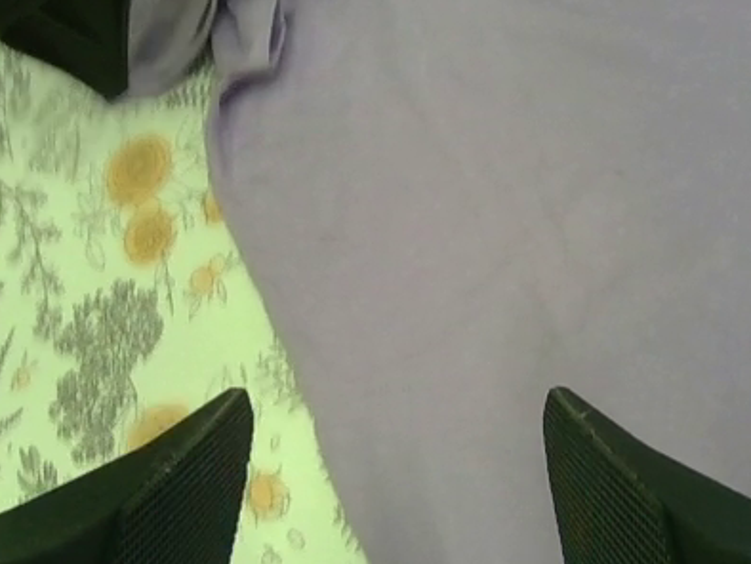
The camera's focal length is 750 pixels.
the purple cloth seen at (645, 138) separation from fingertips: 8 in.
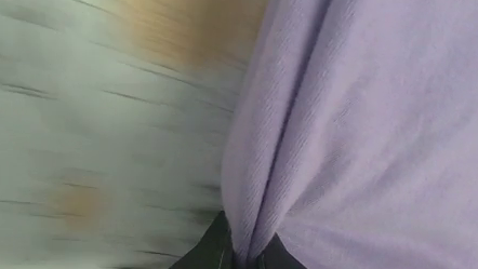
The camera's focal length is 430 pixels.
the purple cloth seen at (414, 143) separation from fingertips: 3 in.
